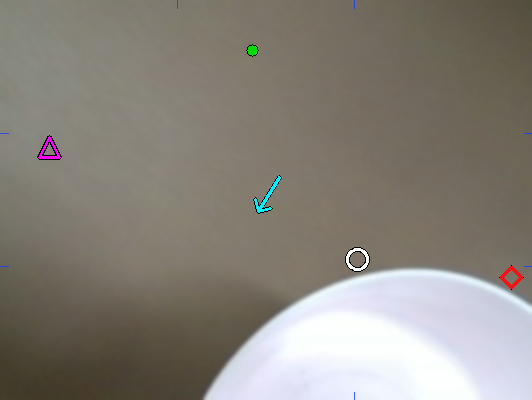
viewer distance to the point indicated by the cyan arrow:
309 mm
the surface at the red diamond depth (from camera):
350 mm
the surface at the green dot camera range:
308 mm
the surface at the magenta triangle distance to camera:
281 mm
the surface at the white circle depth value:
325 mm
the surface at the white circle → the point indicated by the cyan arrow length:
54 mm
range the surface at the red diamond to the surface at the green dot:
170 mm
